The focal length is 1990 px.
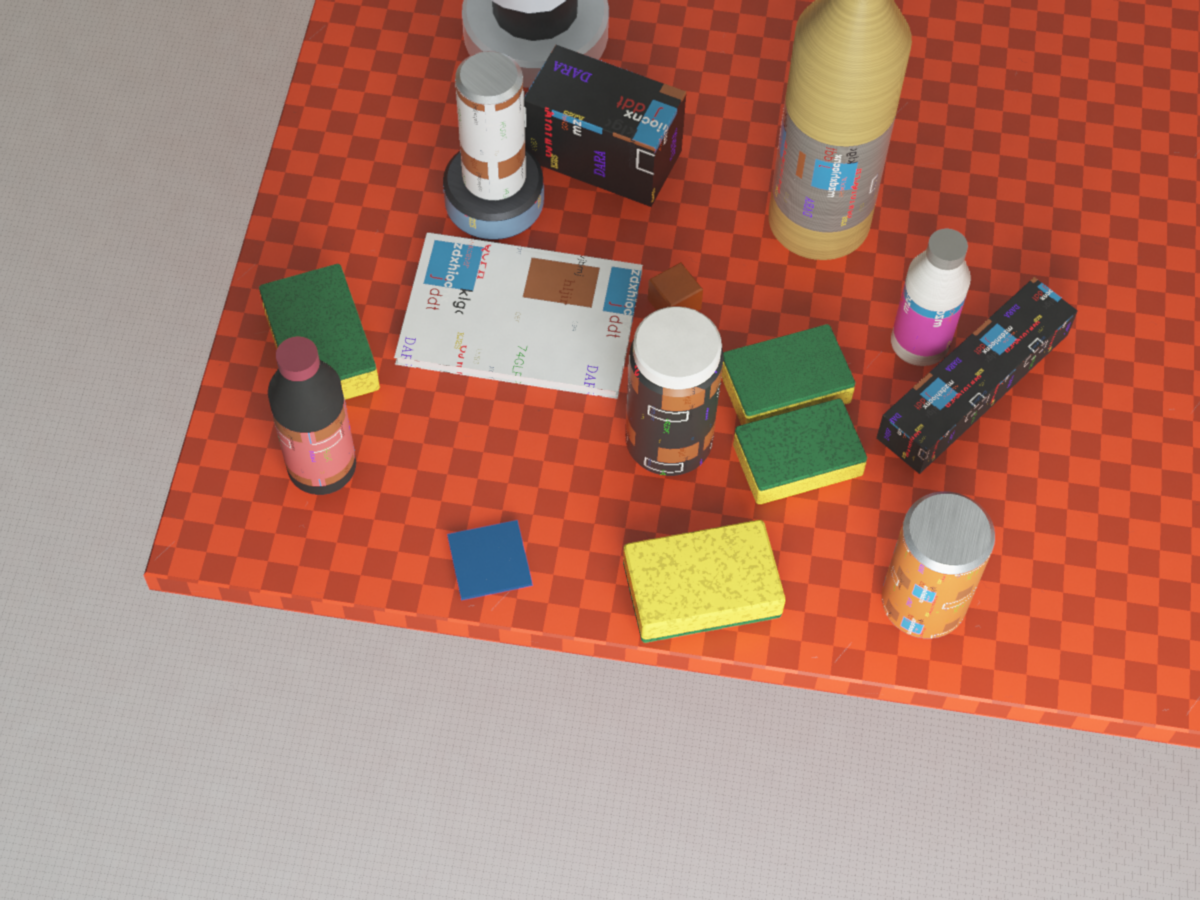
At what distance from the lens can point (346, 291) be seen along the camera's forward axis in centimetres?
161.8

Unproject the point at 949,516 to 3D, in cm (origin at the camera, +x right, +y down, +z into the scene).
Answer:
(25.1, 4.8, 142.9)

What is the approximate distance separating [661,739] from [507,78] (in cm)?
99.7

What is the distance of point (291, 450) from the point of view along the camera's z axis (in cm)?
151.2

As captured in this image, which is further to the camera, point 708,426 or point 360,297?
point 360,297

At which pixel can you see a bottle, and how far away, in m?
(932,300), 1.551 m

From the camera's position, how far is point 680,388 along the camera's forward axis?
146.1 cm

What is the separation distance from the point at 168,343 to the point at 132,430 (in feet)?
0.438

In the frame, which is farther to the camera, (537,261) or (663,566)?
(537,261)

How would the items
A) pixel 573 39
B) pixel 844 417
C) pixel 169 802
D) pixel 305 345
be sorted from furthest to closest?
pixel 169 802
pixel 573 39
pixel 844 417
pixel 305 345

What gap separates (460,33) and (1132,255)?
62.5cm

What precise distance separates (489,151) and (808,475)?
366 millimetres

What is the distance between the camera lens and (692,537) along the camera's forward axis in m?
1.520

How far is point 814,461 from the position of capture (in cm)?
155.6

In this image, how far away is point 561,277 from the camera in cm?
165.8

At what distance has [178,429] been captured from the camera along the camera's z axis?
2.512 m

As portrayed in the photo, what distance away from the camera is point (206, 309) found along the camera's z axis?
2.600 meters

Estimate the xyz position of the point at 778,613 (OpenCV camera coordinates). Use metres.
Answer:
(0.136, 0.124, 1.512)
